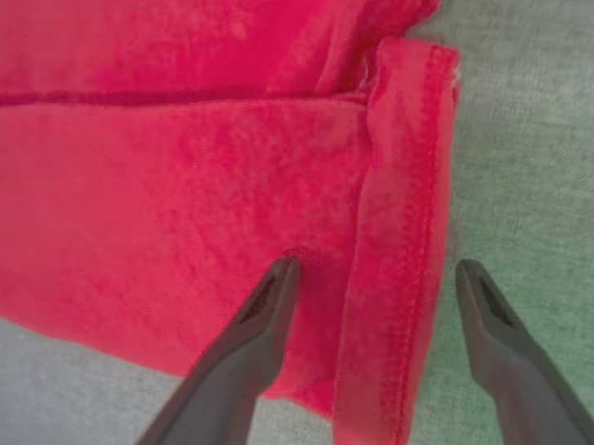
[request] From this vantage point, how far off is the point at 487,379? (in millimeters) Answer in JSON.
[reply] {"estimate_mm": 76}
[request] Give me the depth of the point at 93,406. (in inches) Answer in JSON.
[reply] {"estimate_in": 6.4}
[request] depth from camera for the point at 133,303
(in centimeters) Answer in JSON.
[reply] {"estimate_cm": 14.0}
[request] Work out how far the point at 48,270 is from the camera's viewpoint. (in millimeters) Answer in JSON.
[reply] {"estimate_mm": 154}
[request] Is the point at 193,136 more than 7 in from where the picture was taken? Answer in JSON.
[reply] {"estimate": false}
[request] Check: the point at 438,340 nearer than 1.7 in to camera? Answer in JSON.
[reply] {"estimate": false}
